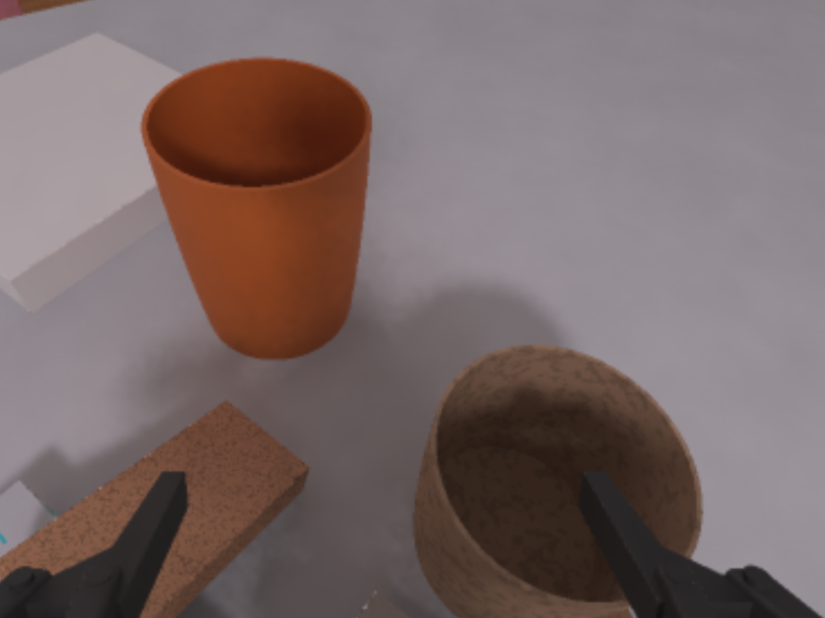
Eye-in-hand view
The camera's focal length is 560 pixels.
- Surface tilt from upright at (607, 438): 2 degrees
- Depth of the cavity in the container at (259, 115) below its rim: 10.8 cm
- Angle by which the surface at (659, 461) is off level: 89 degrees
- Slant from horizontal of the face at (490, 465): 0 degrees
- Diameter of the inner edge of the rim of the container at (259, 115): 8.1 cm
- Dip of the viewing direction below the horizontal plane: 52 degrees
